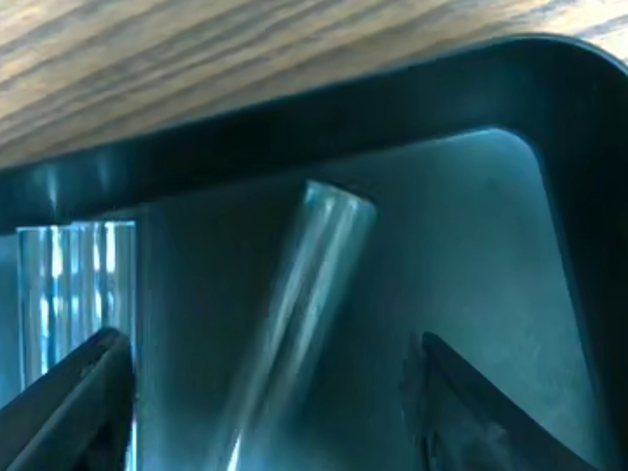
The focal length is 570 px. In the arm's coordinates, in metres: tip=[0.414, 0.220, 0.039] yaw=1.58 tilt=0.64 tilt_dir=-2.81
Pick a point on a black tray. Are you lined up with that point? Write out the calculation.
Black tray: at (499, 142)
Going straight down, the gripper lands at: (311, 329)
Offset right in the image ≈ 0.045 m
Offset up in the image ≈ 0.048 m
Image right, in the arm's axes = (cos(yaw), sin(yaw)) = (cos(1.58), sin(1.58)) = (-0.009, 1.000)
Image up, in the arm's axes = (-sin(yaw), cos(yaw)) = (-1.000, -0.009)
Move = offset right * image right + offset up * image up = 0.045 * (-0.009, 1.000) + 0.048 * (-1.000, -0.009) = (-0.048, 0.045) m
Target = tip + move = (0.414, 0.220) + (-0.048, 0.045) = (0.366, 0.265) m
Distance to move = sqrt((-0.048)^2 + 0.045^2) = 0.066 m
Lined up (within 0.02 m)? 0.066 >= 0.02, so no
